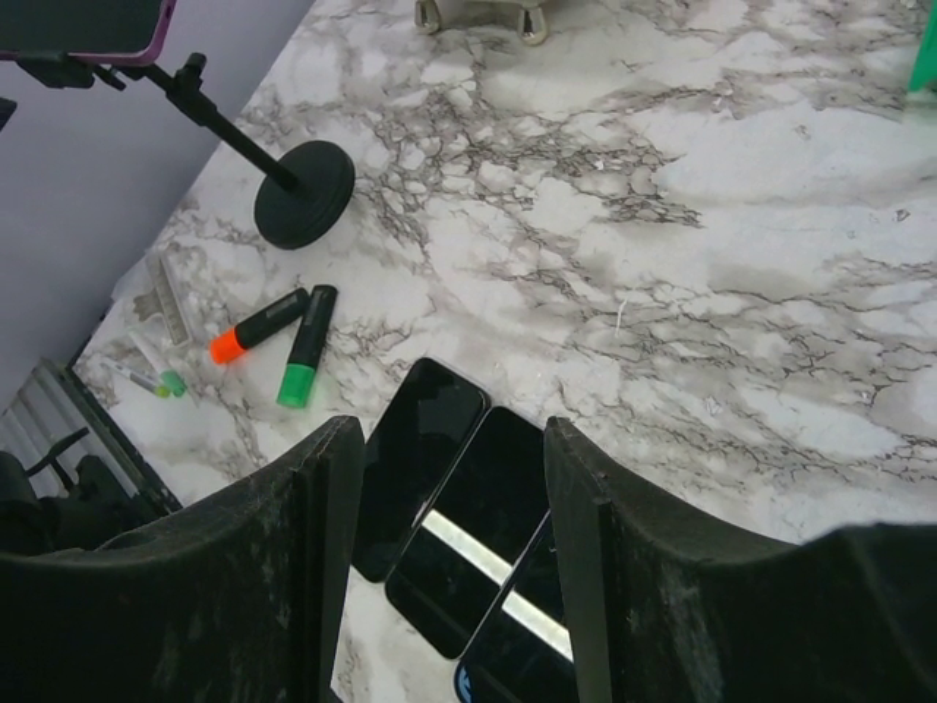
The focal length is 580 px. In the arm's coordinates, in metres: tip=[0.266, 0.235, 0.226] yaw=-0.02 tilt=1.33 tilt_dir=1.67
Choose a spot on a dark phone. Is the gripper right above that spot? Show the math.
Dark phone: pixel (519, 658)
Going straight down, the gripper lands at: (628, 531)
Offset right in the image ≈ -0.067 m
Offset up in the image ≈ -0.064 m
Image right, in the arm's axes = (cos(yaw), sin(yaw)) = (cos(-0.02), sin(-0.02)) = (1.000, -0.020)
Image up, in the arm's axes = (-sin(yaw), cos(yaw)) = (0.020, 1.000)
Move = offset right × image right + offset up × image up = -0.067 × (1.000, -0.020) + (-0.064) × (0.020, 1.000) = (-0.068, -0.063) m
New position = tip + move = (0.266, 0.235) + (-0.068, -0.063) = (0.198, 0.172) m
Length of the move = √((-0.068)² + (-0.063)²) = 0.093 m
Lined up (within 0.02 m)? 0.093 ≥ 0.02, so no
